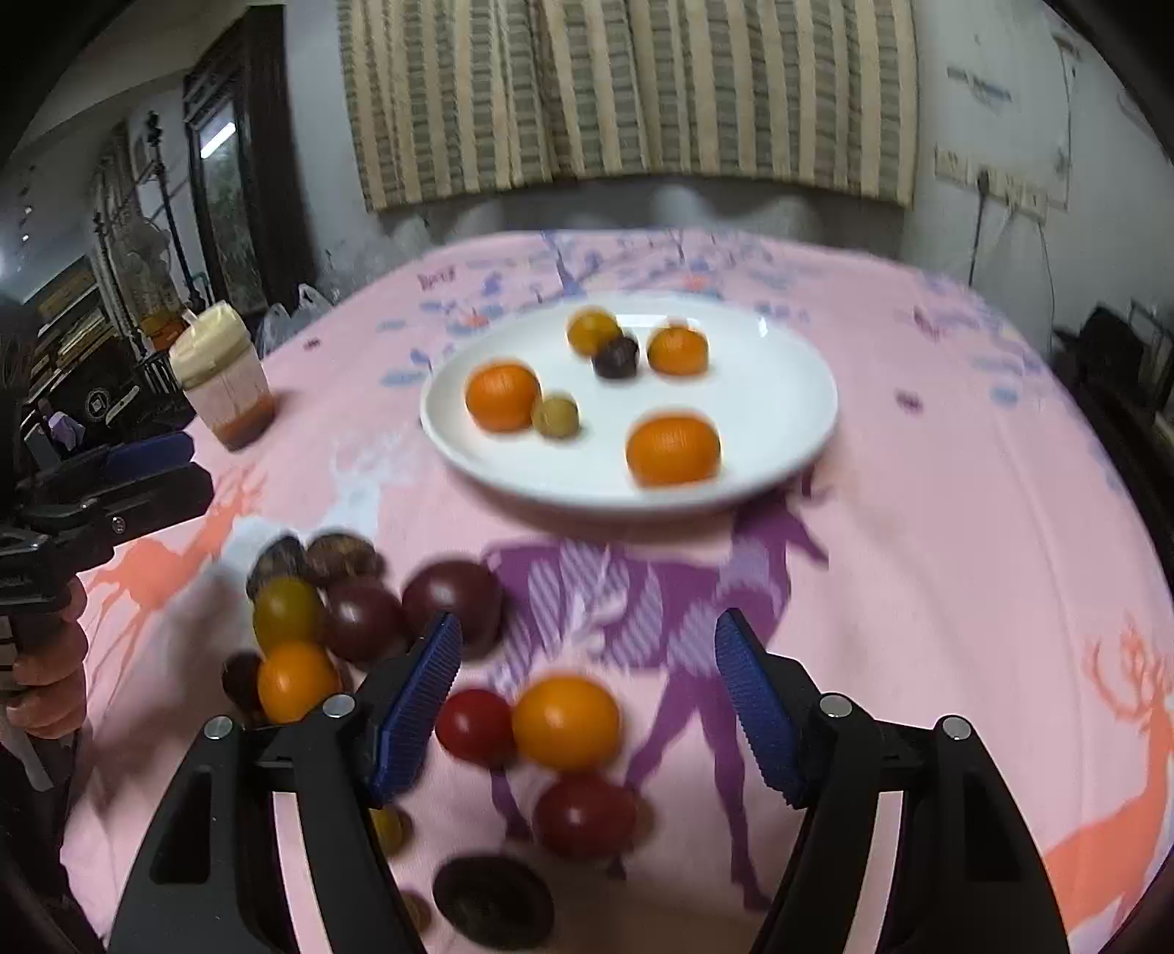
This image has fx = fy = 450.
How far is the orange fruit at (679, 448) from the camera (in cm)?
20.6
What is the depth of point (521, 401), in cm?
25.1
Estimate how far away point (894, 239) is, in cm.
73.6
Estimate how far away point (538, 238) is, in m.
0.629
